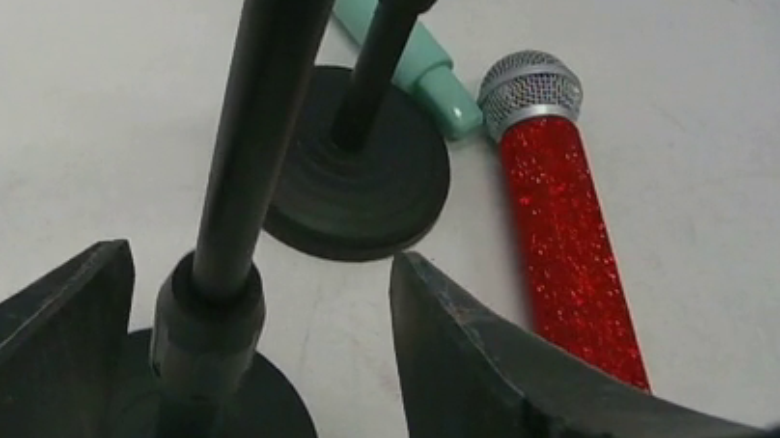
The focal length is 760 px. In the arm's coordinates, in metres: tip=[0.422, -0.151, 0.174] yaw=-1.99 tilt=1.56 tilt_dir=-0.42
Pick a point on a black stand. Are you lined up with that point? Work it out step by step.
Black stand: pixel (224, 188)
Where the gripper would land, going straight down: (256, 263)
Offset right in the image ≈ -0.010 m
Offset up in the image ≈ -0.004 m
Image right, in the arm's axes = (cos(yaw), sin(yaw)) = (cos(-1.99), sin(-1.99)) = (-0.407, -0.913)
Image up, in the arm's axes = (-sin(yaw), cos(yaw)) = (0.913, -0.407)
Move = offset right · image right + offset up · image up = -0.010 · (-0.407, -0.913) + (-0.004) · (0.913, -0.407) = (0.000, 0.011) m
New position = tip + move = (0.422, -0.151) + (0.000, 0.011) = (0.422, -0.140) m
Distance to move = √(0.000² + 0.011²) = 0.011 m
Lined up (within 0.02 m)? 0.011 < 0.02, so yes
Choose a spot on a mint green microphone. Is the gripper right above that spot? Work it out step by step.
Mint green microphone: pixel (437, 85)
Where the gripper would land, going straight down: (256, 263)
Offset right in the image ≈ 0.105 m
Offset up in the image ≈ 0.198 m
Image right, in the arm's axes = (cos(yaw), sin(yaw)) = (cos(-1.99), sin(-1.99)) = (-0.407, -0.913)
Image up, in the arm's axes = (-sin(yaw), cos(yaw)) = (0.913, -0.407)
Move = offset right · image right + offset up · image up = 0.105 · (-0.407, -0.913) + 0.198 · (0.913, -0.407) = (0.138, -0.176) m
New position = tip + move = (0.422, -0.151) + (0.138, -0.176) = (0.560, -0.327) m
Distance to move = √(0.138² + (-0.176)²) = 0.224 m
Lined up (within 0.02 m)? 0.224 ≥ 0.02, so no
